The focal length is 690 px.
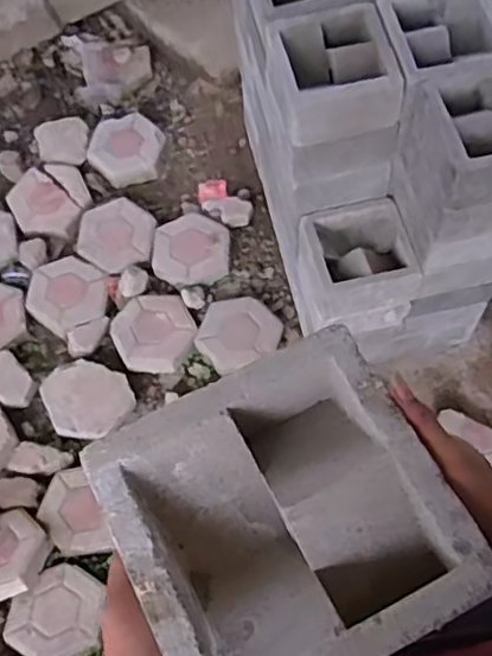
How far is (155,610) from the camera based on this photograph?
0.388 m

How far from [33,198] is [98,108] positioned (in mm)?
366

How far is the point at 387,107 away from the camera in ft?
4.018

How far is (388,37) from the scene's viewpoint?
4.007 feet

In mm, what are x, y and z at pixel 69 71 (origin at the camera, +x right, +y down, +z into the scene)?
(-519, -745, 2162)

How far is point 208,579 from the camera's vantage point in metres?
0.454

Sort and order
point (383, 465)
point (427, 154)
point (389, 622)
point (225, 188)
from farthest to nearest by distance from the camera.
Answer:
point (225, 188) > point (427, 154) > point (383, 465) > point (389, 622)

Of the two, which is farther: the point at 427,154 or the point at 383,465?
the point at 427,154

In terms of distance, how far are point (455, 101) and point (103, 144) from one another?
110.5 cm

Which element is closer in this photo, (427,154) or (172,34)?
(427,154)

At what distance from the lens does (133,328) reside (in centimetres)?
174.8

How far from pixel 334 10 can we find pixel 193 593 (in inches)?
44.13

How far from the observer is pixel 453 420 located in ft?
5.113

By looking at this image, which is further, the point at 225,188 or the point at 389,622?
the point at 225,188

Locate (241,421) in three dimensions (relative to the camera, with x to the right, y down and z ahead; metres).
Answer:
(-0.003, 0.071, 0.501)

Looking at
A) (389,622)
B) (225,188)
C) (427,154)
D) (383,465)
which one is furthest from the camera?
(225,188)

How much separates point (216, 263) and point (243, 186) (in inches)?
10.91

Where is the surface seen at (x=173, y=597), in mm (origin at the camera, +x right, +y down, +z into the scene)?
(-42, 160, 391)

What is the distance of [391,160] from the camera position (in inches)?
53.00

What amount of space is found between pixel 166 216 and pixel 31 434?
0.686 meters

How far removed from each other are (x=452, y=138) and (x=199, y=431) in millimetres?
846

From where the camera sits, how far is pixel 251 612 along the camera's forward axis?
1.351 feet

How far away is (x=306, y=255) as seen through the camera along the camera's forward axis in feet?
4.742
